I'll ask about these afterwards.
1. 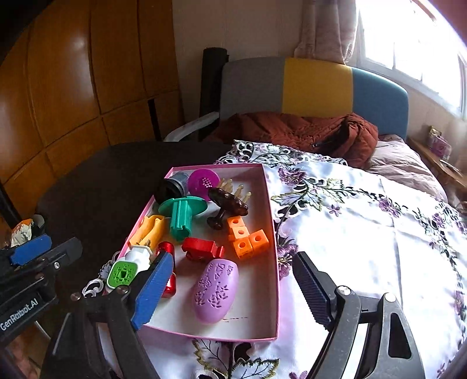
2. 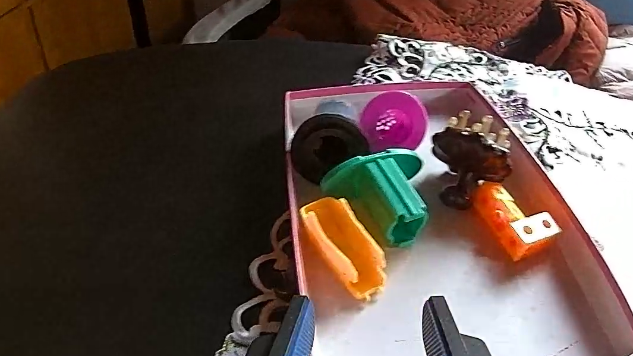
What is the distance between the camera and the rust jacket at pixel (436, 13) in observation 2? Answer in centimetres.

about 70.1 cm

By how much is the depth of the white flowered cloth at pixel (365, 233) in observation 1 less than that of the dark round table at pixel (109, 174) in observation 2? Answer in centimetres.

6.1 cm

